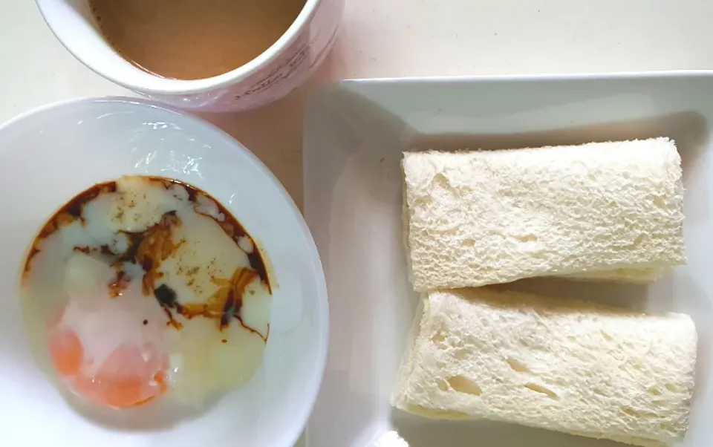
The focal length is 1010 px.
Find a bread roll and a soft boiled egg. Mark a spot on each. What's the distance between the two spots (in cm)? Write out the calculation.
Bread roll: pixel (549, 365), depth ≈ 35.0 cm
Soft boiled egg: pixel (148, 295), depth ≈ 35.2 cm
Offset in the image plane ≈ 14.2 cm
Depth offset = 35.2 - 35.0 = 0.2 cm
Distance = √(offset in the image plane² + depth offset²) = √(14.2² + 0.2²) = 14.2 cm
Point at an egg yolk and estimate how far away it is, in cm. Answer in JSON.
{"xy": [113, 373], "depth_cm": 35.5}
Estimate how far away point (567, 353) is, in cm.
34.9
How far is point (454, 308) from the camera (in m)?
0.35
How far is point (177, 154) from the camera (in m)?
0.33
